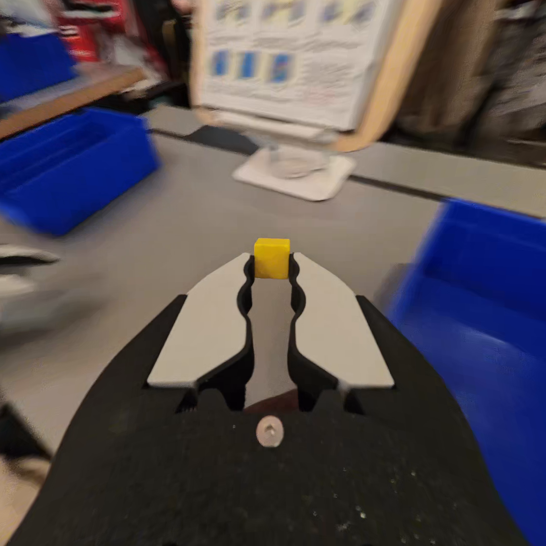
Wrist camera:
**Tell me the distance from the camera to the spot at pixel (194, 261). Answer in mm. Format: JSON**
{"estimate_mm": 377}

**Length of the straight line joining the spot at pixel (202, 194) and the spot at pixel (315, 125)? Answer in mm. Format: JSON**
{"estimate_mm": 264}

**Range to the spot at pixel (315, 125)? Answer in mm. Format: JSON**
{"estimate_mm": 333}

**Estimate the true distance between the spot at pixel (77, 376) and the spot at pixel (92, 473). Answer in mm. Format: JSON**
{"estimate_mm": 321}

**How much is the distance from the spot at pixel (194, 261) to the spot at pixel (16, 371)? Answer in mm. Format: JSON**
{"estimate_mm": 256}

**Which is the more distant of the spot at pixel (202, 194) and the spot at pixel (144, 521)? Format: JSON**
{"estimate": "spot at pixel (202, 194)"}

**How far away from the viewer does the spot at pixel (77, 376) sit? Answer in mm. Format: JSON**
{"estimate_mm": 279}

